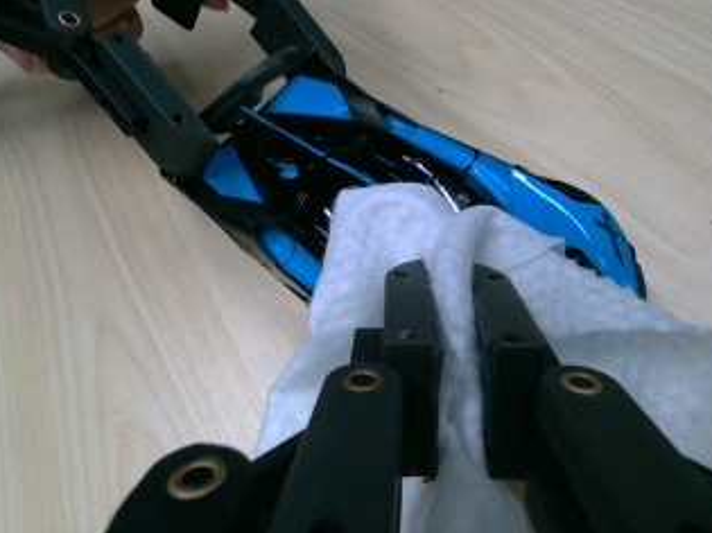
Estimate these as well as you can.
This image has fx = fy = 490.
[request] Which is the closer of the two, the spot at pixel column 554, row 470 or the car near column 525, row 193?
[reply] spot at pixel column 554, row 470
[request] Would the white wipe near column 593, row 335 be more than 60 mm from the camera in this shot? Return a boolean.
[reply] true
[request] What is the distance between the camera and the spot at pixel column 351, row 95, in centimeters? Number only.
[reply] 16.1
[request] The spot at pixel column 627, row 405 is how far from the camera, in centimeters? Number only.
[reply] 5.9
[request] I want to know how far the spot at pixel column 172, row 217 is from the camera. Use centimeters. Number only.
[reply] 19.5
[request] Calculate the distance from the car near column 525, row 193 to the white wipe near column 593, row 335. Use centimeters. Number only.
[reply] 5.0
